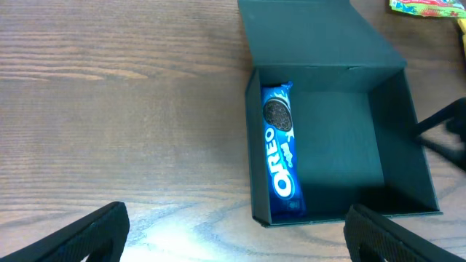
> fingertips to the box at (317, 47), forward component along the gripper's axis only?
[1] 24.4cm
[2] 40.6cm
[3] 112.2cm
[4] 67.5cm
1
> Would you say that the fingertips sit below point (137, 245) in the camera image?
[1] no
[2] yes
1
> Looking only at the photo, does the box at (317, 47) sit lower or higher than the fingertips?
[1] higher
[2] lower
1
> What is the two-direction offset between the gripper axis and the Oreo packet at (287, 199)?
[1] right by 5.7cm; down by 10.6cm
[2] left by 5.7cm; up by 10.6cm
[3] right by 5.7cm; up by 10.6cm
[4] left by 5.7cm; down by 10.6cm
1
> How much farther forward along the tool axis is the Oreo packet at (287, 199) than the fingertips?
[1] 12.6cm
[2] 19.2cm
1
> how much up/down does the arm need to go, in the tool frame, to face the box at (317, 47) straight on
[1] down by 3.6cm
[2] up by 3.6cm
2
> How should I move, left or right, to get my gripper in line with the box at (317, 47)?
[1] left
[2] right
2
